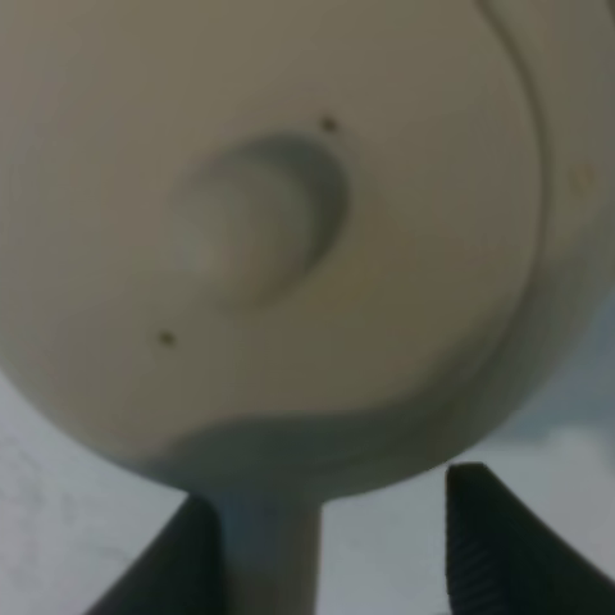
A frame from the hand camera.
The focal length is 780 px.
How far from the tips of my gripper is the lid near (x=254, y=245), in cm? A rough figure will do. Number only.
5

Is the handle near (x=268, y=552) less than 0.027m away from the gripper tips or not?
yep

